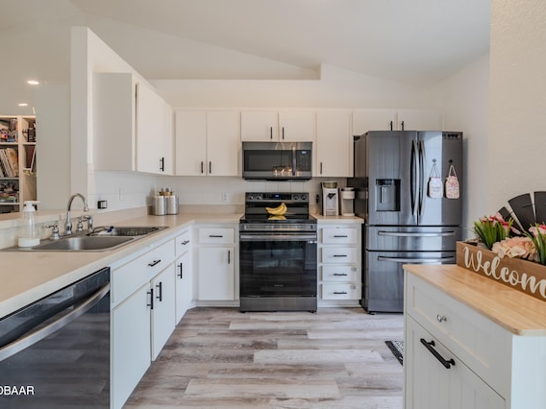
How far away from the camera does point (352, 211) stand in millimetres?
3380

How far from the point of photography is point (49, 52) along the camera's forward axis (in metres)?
3.36

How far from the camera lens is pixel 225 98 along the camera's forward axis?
11.5ft

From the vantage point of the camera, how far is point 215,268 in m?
2.97

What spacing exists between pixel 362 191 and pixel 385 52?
1393mm

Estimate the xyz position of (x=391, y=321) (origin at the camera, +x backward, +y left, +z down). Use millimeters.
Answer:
(-2804, -1131, 1114)

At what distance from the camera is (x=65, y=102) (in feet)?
7.01

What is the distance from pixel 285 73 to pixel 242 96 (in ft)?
2.01

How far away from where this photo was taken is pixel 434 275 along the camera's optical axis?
1.19 metres

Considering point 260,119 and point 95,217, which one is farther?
point 260,119

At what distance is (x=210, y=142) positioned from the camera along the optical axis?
3.28 meters

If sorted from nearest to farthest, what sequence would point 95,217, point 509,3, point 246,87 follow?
point 509,3 → point 95,217 → point 246,87

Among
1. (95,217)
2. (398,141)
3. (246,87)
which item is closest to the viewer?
(95,217)

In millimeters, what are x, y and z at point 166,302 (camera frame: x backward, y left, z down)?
(-2147, 795, 735)

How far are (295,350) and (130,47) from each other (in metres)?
3.77

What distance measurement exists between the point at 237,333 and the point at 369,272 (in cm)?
142

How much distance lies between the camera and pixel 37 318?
35.9 inches

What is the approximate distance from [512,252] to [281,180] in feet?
8.66

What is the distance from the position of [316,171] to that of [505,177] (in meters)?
2.09

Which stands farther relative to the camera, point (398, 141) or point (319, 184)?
point (319, 184)

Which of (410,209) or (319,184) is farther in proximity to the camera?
(319,184)

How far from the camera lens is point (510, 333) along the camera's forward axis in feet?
2.44

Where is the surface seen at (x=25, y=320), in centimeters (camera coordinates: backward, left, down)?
(-87, 76, 35)
